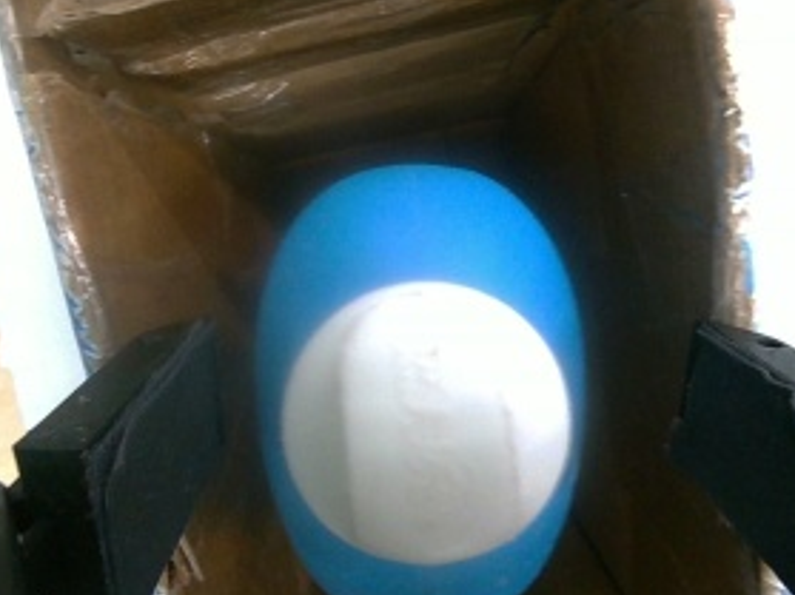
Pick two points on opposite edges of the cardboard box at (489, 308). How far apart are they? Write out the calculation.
Real size ≈ 9.9 cm
Edge pixels: (74, 310), (743, 307)
Apparent size = sqrt((743 - 74)^2 + (310 - 307)^2) = 669 px
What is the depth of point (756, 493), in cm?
7.6
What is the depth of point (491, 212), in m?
0.093
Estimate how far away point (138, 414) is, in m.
0.069
